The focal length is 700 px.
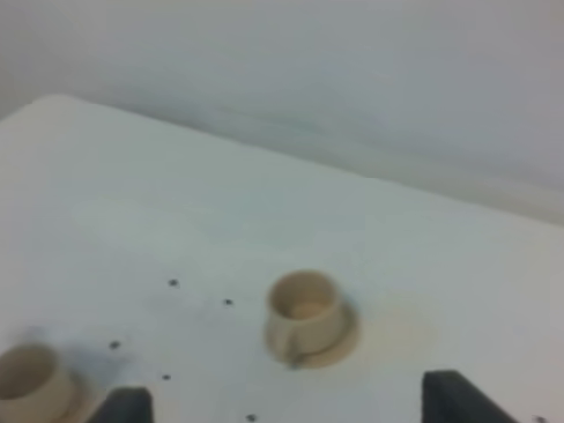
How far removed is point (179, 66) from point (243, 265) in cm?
27.1

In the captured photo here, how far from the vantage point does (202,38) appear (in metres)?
0.727

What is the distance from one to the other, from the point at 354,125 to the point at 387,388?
0.292 m

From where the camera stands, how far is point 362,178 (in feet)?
2.246

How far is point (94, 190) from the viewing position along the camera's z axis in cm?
71.4

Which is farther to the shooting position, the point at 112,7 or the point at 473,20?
the point at 112,7

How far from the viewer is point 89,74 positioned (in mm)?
845

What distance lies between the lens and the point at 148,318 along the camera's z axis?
0.563 m

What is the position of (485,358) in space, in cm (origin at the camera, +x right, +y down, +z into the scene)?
(14.3, 10.4, 50.0)

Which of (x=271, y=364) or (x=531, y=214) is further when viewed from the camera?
(x=531, y=214)

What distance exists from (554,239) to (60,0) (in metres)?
0.576

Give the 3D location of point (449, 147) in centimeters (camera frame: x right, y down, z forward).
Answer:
(15.3, -5.9, 65.8)

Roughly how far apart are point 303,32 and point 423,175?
17.7cm

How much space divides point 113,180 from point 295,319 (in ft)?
0.947

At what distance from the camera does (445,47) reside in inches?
23.78

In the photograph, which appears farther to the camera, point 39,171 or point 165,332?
point 39,171

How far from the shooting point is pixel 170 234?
2.113ft

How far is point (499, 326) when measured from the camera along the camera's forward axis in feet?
1.709

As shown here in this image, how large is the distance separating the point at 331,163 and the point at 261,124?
0.085 metres

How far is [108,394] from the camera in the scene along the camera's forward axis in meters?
0.507

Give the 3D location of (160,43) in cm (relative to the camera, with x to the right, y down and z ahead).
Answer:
(-13.1, -18.0, 76.1)
